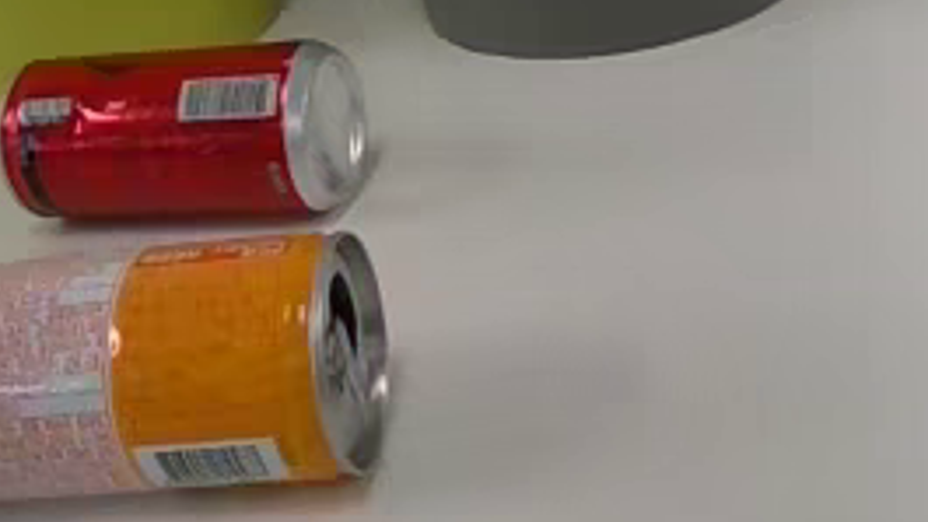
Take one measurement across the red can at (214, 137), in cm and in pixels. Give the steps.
Real span ≈ 11.3 cm
Endpoints: (3, 154), (366, 126)
Span in the image = √((366 − 3)² + (154 − 126)²) = 364 px
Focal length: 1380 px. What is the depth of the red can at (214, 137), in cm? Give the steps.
Depth = focal length × real span ÷ span in the image = 1380 × 11.3 ÷ 364 = 42.8 cm
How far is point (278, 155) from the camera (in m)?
0.398
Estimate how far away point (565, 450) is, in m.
0.297
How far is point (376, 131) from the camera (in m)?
0.477
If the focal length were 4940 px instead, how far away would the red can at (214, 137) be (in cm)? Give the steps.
Depth = focal length × real span ÷ span in the image = 4940 × 11.3 ÷ 364 = 153.4 cm
